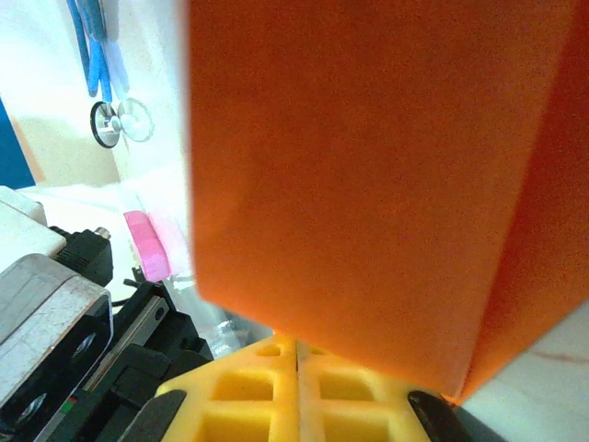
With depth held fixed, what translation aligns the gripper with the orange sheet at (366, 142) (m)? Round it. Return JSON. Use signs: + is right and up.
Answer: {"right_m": 0.01, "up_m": 0.06}
